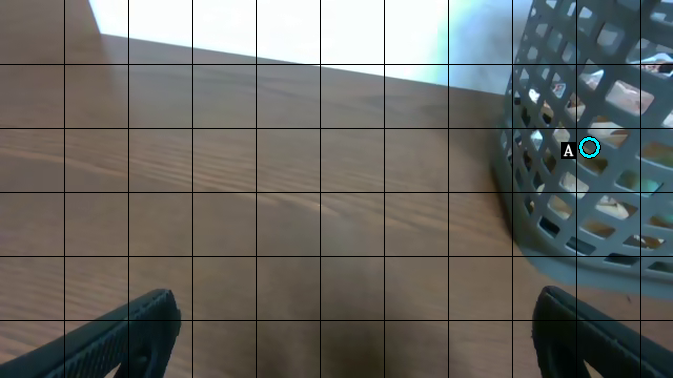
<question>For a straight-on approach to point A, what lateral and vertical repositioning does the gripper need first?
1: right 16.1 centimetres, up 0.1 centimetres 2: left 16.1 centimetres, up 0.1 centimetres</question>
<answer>1</answer>
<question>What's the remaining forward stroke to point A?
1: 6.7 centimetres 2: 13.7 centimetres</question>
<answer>2</answer>
